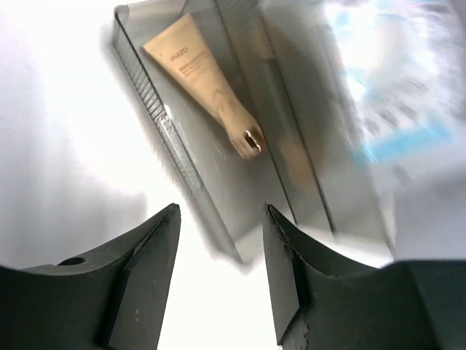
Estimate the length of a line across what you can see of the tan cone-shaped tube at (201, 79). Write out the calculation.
Real span ≈ 14.9 cm
Opposite edges: (165, 29), (255, 155)
Apparent span = sqrt((255 - 165)^2 + (155 - 29)^2) = 155 px
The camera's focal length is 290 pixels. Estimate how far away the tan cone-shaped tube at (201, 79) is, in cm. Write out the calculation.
Depth = focal length * real span / apparent span = 290 * 14.9 / 155 = 27.9 cm
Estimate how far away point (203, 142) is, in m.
0.30
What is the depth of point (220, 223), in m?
0.31
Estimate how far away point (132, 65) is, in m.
0.24
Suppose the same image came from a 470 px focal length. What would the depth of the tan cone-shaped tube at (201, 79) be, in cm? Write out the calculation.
Depth = focal length * real span / apparent span = 470 * 14.9 / 155 = 45.2 cm
